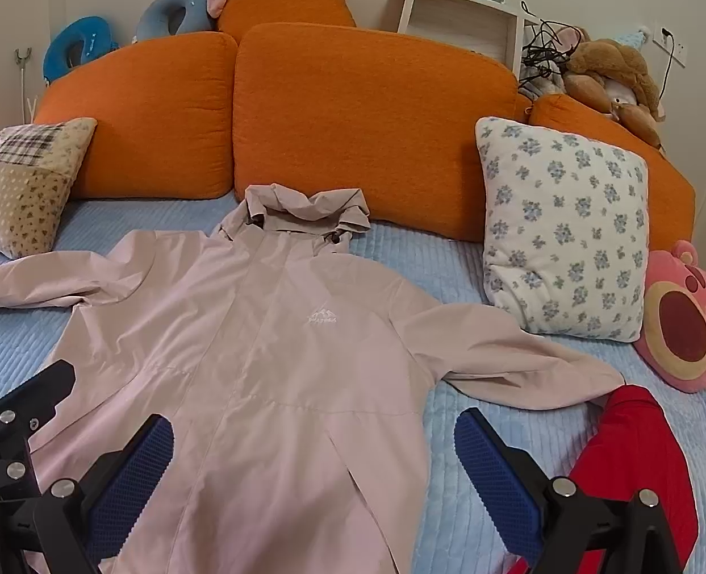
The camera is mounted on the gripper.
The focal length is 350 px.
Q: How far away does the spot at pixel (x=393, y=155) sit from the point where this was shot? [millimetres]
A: 641 millimetres
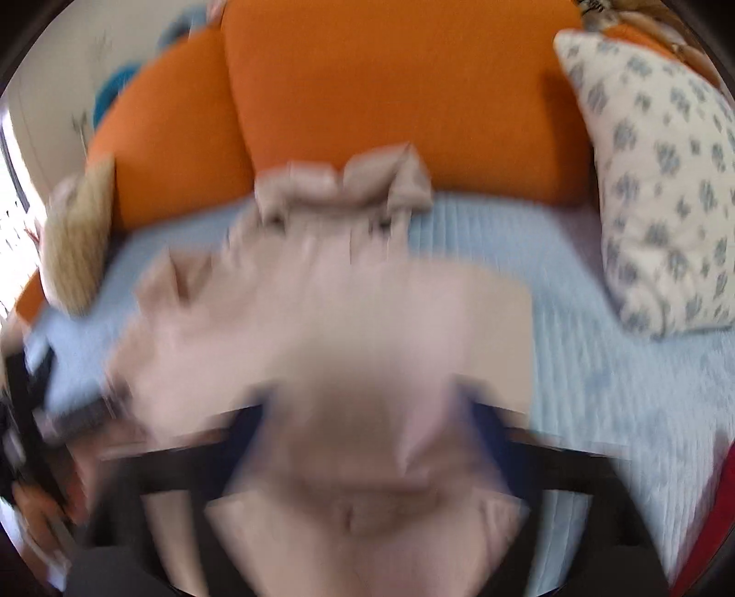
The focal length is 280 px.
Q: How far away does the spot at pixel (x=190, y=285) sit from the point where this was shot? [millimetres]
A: 312 millimetres
